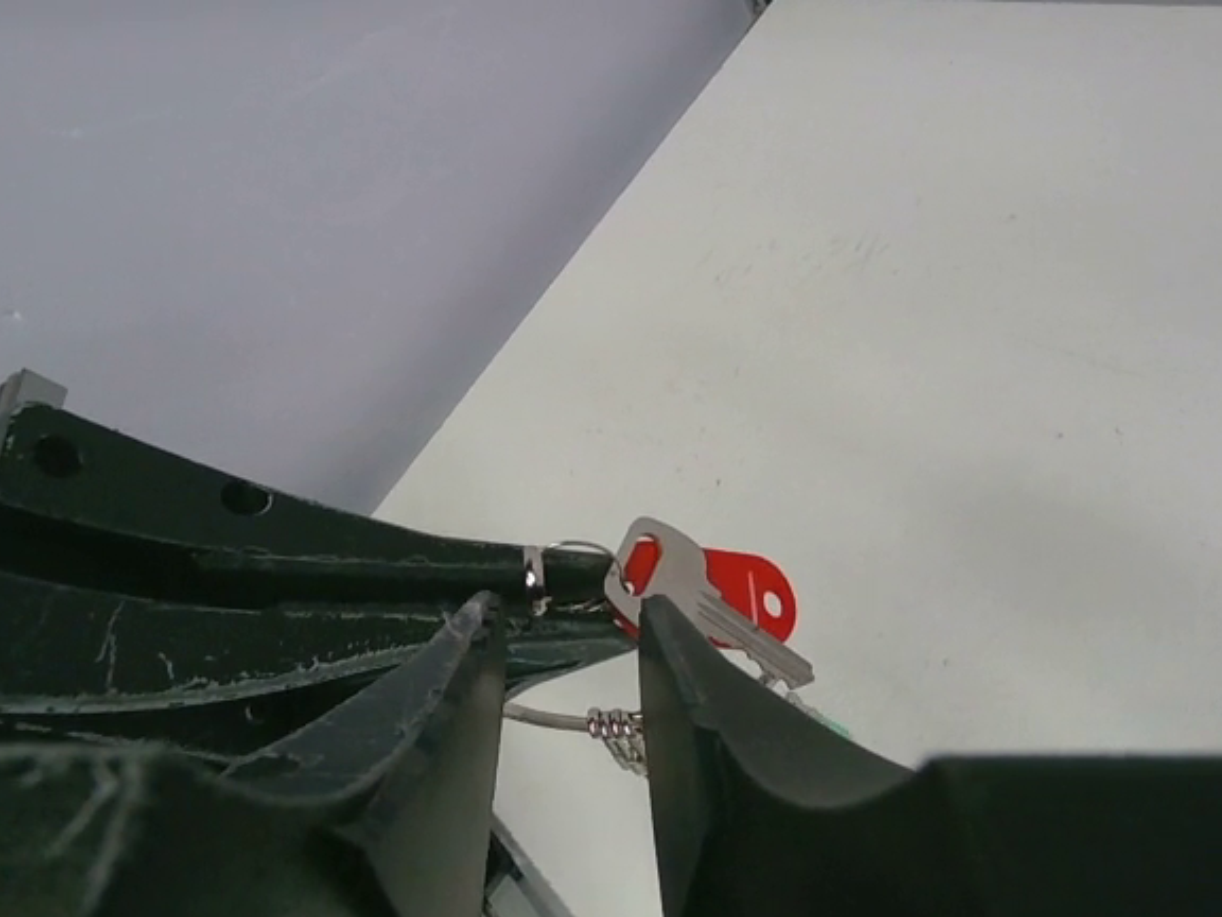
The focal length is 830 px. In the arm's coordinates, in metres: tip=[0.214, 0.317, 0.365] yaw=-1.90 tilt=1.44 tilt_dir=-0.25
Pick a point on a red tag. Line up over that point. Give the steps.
Red tag: pixel (739, 584)
Where the gripper would land: (956, 859)
Offset right in the image ≈ 0.018 m, ignoring height (the point only appears left of the landing spot because of the viewpoint)
Offset up in the image ≈ 0.017 m
Image right, in the arm's axes = (cos(yaw), sin(yaw)) = (cos(-1.90), sin(-1.90)) = (-0.323, -0.946)
Image up, in the arm's axes = (-sin(yaw), cos(yaw)) = (0.946, -0.323)
Move = offset right * image right + offset up * image up = 0.018 * (-0.323, -0.946) + 0.017 * (0.946, -0.323) = (0.010, -0.023) m
Target = tip + move = (0.214, 0.317) + (0.010, -0.023) = (0.224, 0.294) m
Length of the move = sqrt(0.010^2 + (-0.023)^2) = 0.025 m
Lined up to begin with (within 0.02 m)? 0.025 >= 0.02, so no
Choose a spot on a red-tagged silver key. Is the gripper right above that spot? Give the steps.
Red-tagged silver key: pixel (677, 578)
Where the gripper would land: (956, 859)
Offset right in the image ≈ 0.010 m, ignoring height (the point only appears left of the landing spot because of the viewpoint)
Offset up in the image ≈ 0.013 m
Image right, in the arm's axes = (cos(yaw), sin(yaw)) = (cos(-1.90), sin(-1.90)) = (-0.323, -0.946)
Image up, in the arm's axes = (-sin(yaw), cos(yaw)) = (0.946, -0.323)
Move = offset right * image right + offset up * image up = 0.010 * (-0.323, -0.946) + 0.013 * (0.946, -0.323) = (0.009, -0.014) m
Target = tip + move = (0.214, 0.317) + (0.009, -0.014) = (0.223, 0.303) m
Length of the move = sqrt(0.009^2 + (-0.014)^2) = 0.017 m
Lined up (within 0.02 m)? 0.017 < 0.02, so yes
